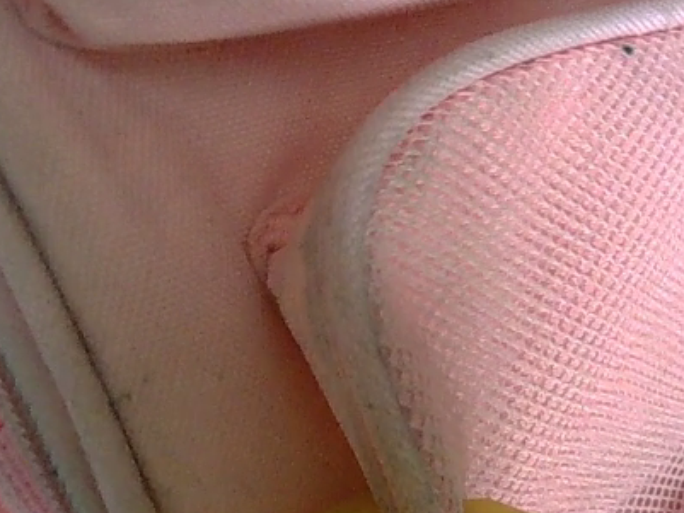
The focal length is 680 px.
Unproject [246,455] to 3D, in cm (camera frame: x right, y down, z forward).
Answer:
(-1.2, 2.6, 8.8)

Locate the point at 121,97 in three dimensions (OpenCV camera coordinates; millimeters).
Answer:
(-28, -20, 89)

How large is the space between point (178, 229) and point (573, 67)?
5.7 cm

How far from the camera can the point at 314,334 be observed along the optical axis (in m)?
0.080

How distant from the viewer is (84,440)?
8.3 cm

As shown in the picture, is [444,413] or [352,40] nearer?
[444,413]

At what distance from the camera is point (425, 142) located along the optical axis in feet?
0.263

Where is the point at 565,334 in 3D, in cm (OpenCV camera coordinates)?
(3.2, 1.1, 9.3)

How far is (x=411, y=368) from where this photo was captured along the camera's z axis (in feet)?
0.254

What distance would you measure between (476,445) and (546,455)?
1.4 cm

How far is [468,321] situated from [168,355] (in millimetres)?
38

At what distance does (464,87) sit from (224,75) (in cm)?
3.3

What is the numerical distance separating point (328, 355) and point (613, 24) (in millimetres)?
61

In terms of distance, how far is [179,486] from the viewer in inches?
3.38

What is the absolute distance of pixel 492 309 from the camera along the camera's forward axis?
87 millimetres

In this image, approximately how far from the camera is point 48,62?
0.086 m

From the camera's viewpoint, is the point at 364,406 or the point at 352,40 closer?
the point at 364,406

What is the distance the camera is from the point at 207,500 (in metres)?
0.086

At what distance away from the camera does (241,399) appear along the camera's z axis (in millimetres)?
88

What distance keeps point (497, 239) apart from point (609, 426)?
0.129 feet
